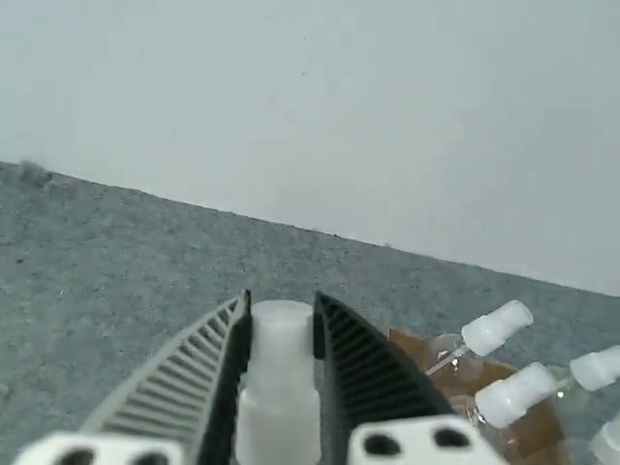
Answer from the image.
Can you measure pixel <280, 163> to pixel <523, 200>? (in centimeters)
Looks like 27.7 centimeters.
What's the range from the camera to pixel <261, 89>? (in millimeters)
Roughly 411 millimeters.
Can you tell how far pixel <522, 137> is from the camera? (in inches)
17.7 inches.
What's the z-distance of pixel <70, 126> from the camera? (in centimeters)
It's about 43.2 centimeters away.
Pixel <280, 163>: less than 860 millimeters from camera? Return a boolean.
True
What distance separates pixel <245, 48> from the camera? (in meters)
0.390 meters, roughly.
